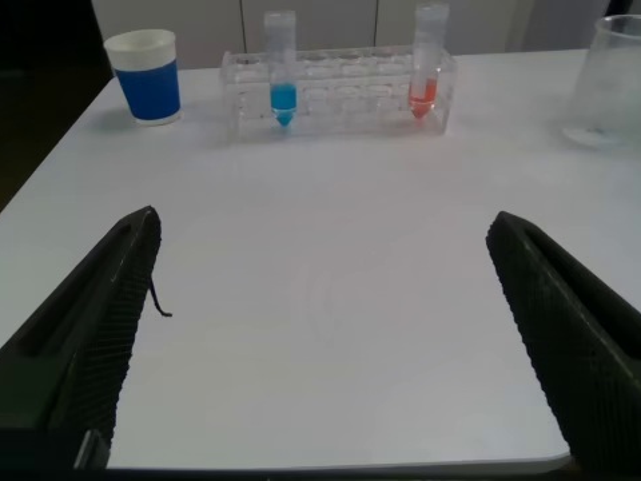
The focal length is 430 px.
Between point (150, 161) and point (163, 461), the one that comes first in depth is point (163, 461).
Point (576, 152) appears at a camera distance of 44.8 cm.
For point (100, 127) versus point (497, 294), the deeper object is point (100, 127).
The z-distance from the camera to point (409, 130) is 48.5 cm.
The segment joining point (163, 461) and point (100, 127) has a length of 42.1 cm.
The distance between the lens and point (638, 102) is 42.4 cm.
